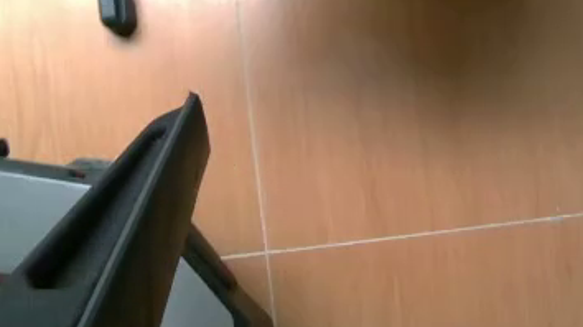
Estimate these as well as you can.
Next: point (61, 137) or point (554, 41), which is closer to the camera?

Point (554, 41).

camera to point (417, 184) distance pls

70.3 centimeters.

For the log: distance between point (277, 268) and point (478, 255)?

26.9 centimeters.

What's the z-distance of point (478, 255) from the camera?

68.8 centimeters.

